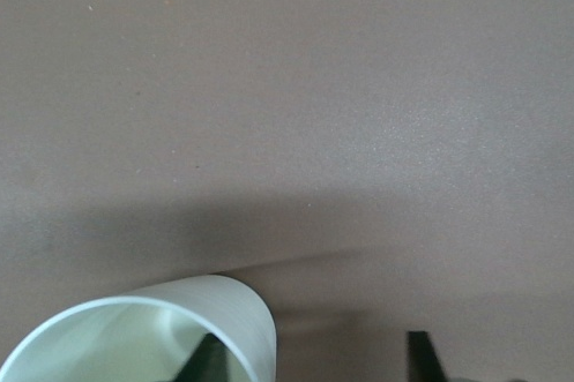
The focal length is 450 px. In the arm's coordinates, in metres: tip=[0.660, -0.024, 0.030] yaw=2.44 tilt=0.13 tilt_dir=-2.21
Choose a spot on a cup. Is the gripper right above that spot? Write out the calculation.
Cup: pixel (112, 345)
Where the gripper would land: (317, 324)
Error right in the image: about -0.078 m
Error up in the image: about -0.001 m
Image right, in the arm's axes = (cos(yaw), sin(yaw)) = (cos(2.44), sin(2.44)) = (-0.764, 0.645)
Image up, in the arm's axes = (-sin(yaw), cos(yaw)) = (-0.645, -0.764)
Move = error right * image right + error up * image up = -0.078 * (-0.764, 0.645) + (-0.001) * (-0.645, -0.764) = (0.060, -0.050) m
Goal = tip + move = (0.660, -0.024) + (0.060, -0.050) = (0.720, -0.074) m
Distance to move = sqrt(0.060^2 + (-0.050)^2) = 0.078 m
Lined up (within 0.02 m)? 0.078 >= 0.02, so no
